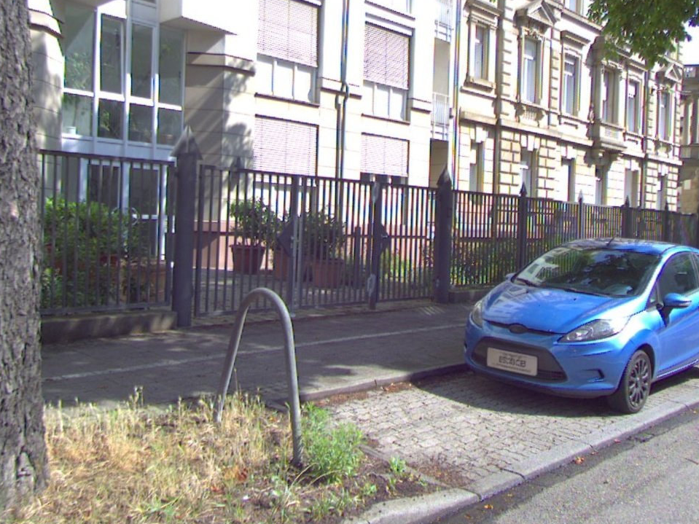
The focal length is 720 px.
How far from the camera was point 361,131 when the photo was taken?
64.5 feet

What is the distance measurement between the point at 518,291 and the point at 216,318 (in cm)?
412

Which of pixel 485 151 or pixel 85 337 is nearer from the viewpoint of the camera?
pixel 85 337

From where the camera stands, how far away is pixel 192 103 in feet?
52.7

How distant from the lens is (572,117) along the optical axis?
92.7 feet

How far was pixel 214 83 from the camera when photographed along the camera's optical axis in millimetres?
16124

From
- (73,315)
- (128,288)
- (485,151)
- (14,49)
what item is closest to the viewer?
(14,49)

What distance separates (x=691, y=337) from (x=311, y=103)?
12529mm

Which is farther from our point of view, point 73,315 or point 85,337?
point 73,315

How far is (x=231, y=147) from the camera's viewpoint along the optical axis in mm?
16414

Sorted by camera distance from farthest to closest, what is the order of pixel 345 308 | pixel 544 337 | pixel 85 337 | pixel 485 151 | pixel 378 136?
pixel 485 151
pixel 378 136
pixel 345 308
pixel 85 337
pixel 544 337

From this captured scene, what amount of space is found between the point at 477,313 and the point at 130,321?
389cm

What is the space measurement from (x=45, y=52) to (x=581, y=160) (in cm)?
2803

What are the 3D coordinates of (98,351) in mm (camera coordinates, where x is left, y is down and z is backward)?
(2499, 860, -7110)

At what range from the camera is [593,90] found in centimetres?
2950

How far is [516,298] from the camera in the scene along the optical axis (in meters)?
7.04

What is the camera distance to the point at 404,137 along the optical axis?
20987 millimetres

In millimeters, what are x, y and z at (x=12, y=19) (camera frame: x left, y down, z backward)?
(1490, -1031, -3085)

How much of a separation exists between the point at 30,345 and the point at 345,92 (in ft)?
43.2

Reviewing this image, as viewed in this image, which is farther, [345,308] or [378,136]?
[378,136]

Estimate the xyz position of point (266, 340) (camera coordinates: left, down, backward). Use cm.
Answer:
(95, 85, -819)

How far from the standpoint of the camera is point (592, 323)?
652 cm

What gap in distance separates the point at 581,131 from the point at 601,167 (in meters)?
2.95
